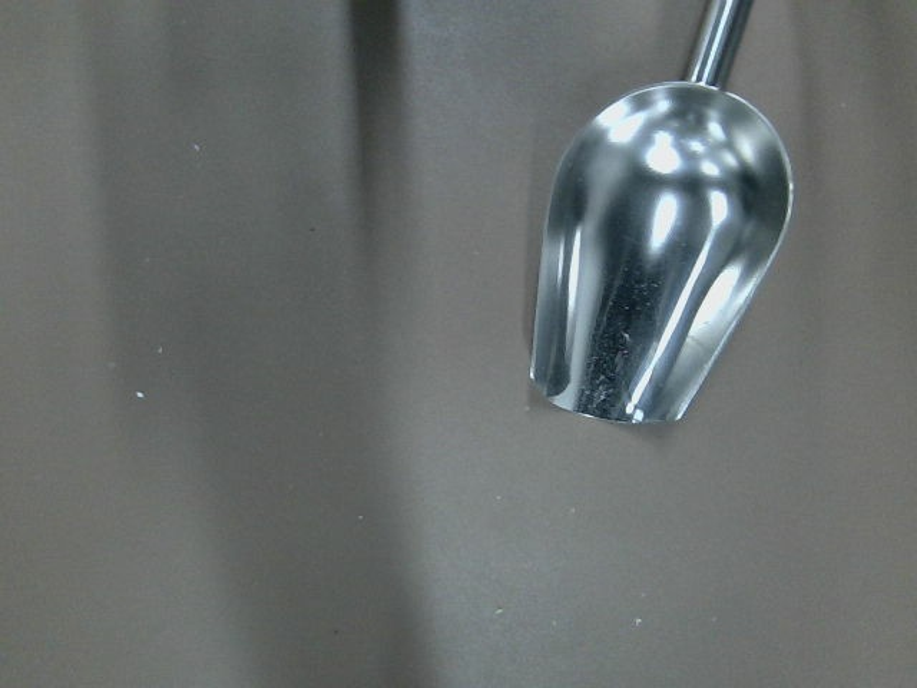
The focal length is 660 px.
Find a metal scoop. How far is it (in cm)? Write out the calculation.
Location: (674, 197)
Endpoints: (554, 183), (783, 232)
Size in pixels = √((783 - 554)² + (232 - 183)²) = 234 px
Actual size ≈ 10.0 cm
Distance = focal length × actual size / size in pixels = 660 × 10.0 / 234 = 28.2 cm
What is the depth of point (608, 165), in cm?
28.1
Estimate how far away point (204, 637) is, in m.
0.319
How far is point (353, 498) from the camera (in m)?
0.315
